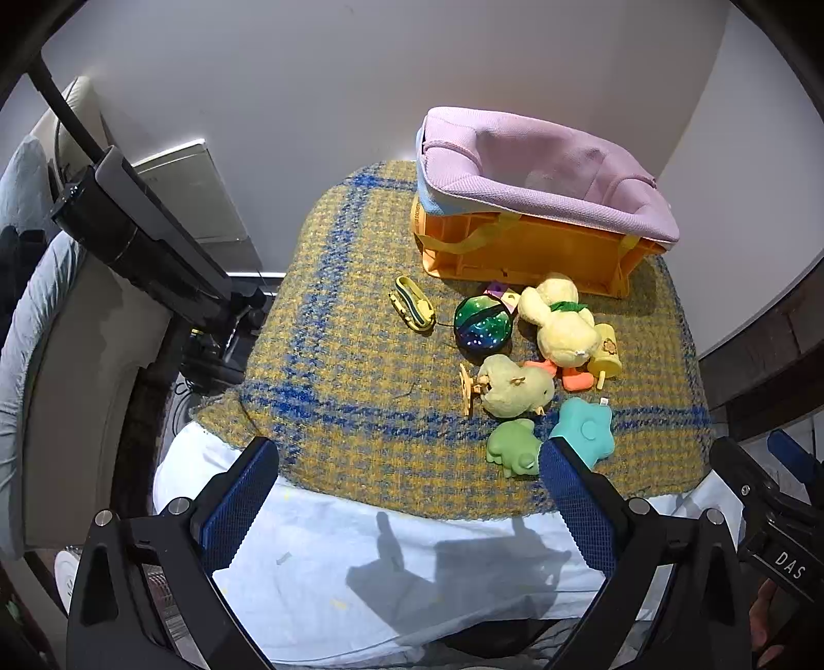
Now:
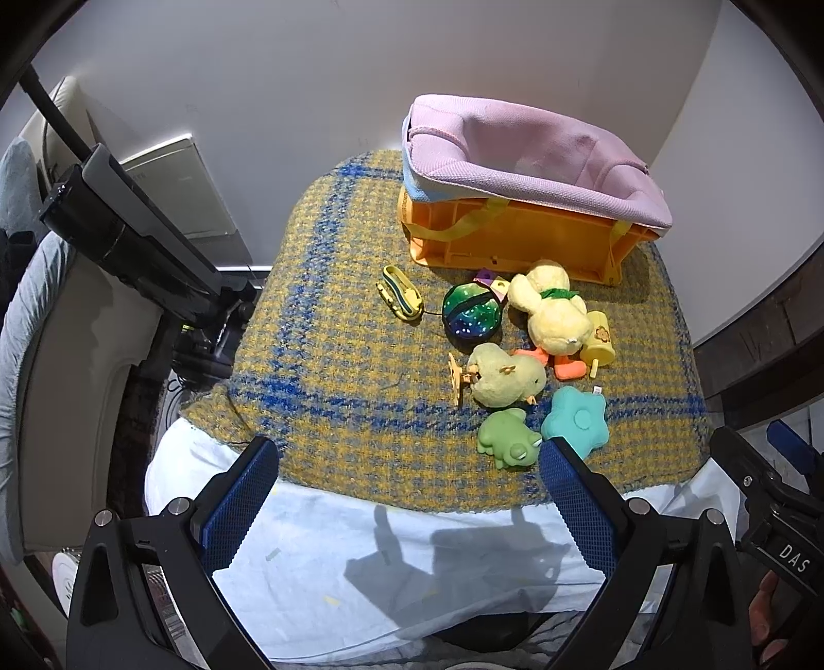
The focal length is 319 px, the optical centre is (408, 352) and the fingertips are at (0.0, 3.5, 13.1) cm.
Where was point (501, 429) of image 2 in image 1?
[510, 439]
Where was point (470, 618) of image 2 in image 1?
[475, 624]
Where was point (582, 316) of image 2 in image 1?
[590, 329]
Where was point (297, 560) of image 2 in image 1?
[307, 565]
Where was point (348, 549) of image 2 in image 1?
[358, 554]
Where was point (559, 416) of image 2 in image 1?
[566, 426]
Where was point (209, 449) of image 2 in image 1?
[221, 453]
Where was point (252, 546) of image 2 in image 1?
[262, 550]
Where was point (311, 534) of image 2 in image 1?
[321, 539]
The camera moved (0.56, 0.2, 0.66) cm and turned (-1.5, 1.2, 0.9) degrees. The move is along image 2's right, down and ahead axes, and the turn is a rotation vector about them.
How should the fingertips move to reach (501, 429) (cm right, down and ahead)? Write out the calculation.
Same point in image 1: (510, 439)
Lens distortion: small
Corrected for the turn = (510, 439) rotated by (1.5, -1.2, -0.9) degrees = (503, 428)
Parallax in x = 503 - 501 = 2 px, too small to triangulate
Estimated depth ≈ 27.6 cm
Right of the camera ≈ 8.5 cm
Down from the camera ≈ 7.0 cm
From the fingertips = (right, down, depth) - fingertips = (8.5, 7.0, 27.6) - (0.0, 3.5, 13.1) = (8.5, 3.5, 14.5) cm
Between the fingers? no
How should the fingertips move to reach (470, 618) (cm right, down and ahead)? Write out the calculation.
Same point in image 1: (475, 624)
Lens distortion: too large to triangulate
Estimated depth ≈ 20.6 cm
Right of the camera ≈ 5.5 cm
Down from the camera ≈ 23.7 cm
From the fingertips = (right, down, depth) - fingertips = (5.5, 23.7, 20.6) - (0.0, 3.5, 13.1) = (5.5, 20.2, 7.5) cm
Between the fingers? no
